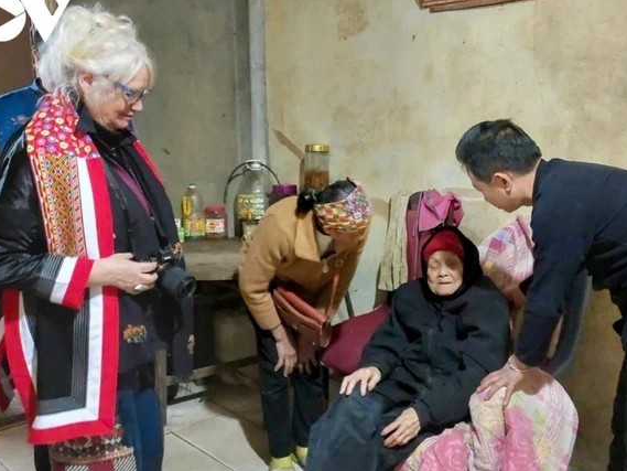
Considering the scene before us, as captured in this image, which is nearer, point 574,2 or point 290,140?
point 574,2

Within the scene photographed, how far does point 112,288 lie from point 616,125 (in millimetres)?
1446

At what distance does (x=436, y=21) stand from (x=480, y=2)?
19 centimetres

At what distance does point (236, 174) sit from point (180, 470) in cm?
133

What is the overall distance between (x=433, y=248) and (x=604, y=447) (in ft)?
2.82

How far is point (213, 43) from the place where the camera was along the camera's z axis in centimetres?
291

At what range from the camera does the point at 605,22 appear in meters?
1.85

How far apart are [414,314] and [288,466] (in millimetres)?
697

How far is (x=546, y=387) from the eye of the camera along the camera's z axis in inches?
62.3

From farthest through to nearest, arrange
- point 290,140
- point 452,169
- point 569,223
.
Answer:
point 290,140
point 452,169
point 569,223

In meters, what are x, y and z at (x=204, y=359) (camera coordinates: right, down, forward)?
(-0.46, 0.52, 2.81)

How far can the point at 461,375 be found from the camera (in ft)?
5.63

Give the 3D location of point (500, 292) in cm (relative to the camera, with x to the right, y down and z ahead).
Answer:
(53, 16, 184)

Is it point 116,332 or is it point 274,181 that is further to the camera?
point 274,181

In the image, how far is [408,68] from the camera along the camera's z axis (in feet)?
7.88

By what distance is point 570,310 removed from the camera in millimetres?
1704

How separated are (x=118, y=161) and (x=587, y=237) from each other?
103 cm

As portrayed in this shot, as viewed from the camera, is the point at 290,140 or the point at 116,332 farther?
the point at 290,140

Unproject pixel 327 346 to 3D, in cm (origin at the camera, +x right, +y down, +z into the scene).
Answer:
(5, 35, 206)

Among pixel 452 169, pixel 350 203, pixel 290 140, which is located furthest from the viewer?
pixel 290 140

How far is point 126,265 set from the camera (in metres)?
1.37

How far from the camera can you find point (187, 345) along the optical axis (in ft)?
5.29

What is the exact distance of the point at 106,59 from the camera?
1.36 meters
